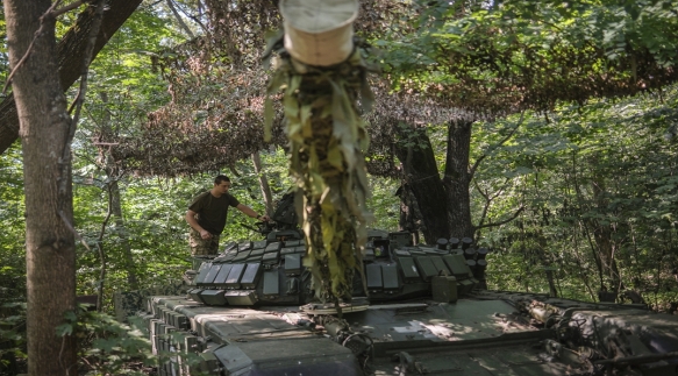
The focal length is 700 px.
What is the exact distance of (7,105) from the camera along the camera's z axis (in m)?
6.35

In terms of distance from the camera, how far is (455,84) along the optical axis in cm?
897

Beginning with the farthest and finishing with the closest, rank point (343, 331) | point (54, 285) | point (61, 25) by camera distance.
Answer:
1. point (61, 25)
2. point (343, 331)
3. point (54, 285)

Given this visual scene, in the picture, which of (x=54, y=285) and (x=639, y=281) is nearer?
(x=54, y=285)

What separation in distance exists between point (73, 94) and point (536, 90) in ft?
26.9

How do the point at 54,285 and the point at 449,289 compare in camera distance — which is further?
the point at 449,289

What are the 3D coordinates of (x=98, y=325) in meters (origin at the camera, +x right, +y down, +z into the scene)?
(-1.55, 0.89, 4.52)

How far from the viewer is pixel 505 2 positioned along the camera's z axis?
653cm

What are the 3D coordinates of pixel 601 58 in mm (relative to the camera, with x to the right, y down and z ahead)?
(2945, -1447, 7921)

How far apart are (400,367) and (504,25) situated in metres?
3.23

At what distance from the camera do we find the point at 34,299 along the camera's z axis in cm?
452

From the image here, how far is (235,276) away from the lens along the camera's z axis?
7.48 meters

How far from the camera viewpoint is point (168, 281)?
16.0 metres

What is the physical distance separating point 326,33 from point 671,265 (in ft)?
40.7

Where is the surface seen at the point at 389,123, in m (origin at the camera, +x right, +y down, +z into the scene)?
(0.76, -0.97, 10.65)

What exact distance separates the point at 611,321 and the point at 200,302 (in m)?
4.63

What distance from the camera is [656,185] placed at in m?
12.0

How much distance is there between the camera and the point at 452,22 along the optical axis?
23.1 feet

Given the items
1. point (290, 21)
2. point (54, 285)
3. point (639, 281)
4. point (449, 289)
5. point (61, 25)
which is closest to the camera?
point (290, 21)

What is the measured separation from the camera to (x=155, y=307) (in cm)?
969

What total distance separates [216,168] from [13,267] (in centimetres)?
410

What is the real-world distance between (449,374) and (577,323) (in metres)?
1.64
